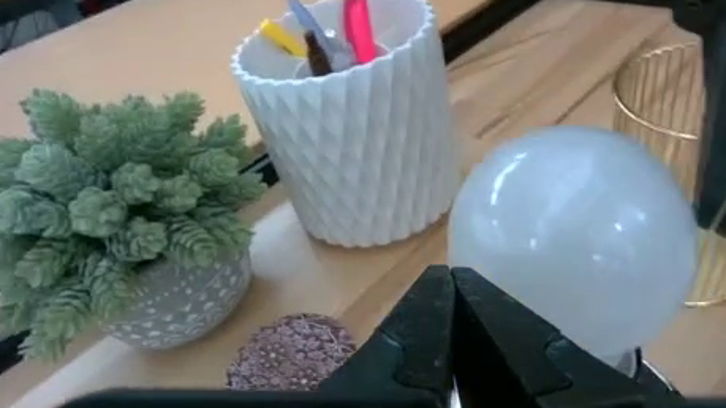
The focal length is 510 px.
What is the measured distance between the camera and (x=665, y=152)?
0.212 m

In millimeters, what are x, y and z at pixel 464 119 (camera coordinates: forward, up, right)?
(417, 69, 83)

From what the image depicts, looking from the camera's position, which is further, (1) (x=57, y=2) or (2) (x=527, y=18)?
(1) (x=57, y=2)

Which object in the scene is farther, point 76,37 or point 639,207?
point 76,37

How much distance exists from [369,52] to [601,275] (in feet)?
0.759

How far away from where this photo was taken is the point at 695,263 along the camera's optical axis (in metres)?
0.118

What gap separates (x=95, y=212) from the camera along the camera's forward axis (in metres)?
0.213

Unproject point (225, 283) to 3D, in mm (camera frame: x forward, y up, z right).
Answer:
(285, -44, -75)

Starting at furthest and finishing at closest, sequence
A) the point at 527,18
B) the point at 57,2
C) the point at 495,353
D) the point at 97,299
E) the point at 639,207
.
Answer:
the point at 57,2 → the point at 527,18 → the point at 97,299 → the point at 639,207 → the point at 495,353

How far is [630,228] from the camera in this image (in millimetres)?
112

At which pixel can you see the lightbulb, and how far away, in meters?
(570, 245), 0.114 meters

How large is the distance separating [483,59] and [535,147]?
392 millimetres

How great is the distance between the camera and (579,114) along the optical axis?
387 millimetres

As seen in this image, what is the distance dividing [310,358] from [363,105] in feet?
0.406

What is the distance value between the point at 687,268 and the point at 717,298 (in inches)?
6.46

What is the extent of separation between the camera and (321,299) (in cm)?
30.4

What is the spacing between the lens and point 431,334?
7.2 cm

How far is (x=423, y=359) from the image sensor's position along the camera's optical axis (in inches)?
2.54
